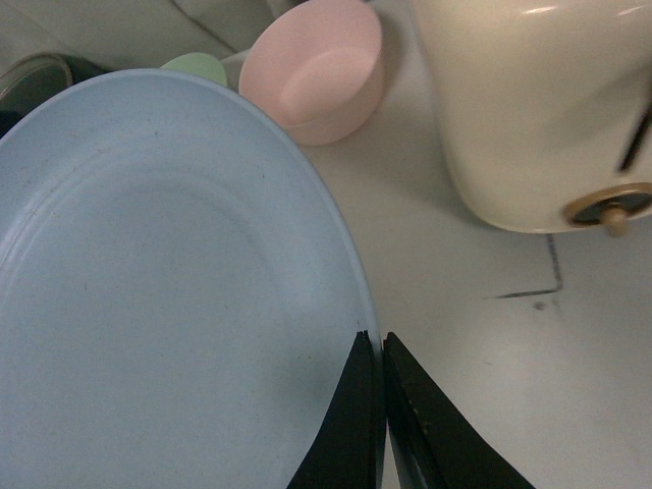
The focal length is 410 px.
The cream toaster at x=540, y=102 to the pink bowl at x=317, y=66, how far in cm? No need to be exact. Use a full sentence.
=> The Euclidean distance from the cream toaster at x=540, y=102 to the pink bowl at x=317, y=66 measures 25 centimetres.
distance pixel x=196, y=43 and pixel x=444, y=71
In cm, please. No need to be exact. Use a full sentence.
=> The estimated distance from pixel x=444, y=71 to pixel x=196, y=43 is 30 centimetres.
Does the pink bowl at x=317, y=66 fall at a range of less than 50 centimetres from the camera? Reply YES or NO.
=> YES
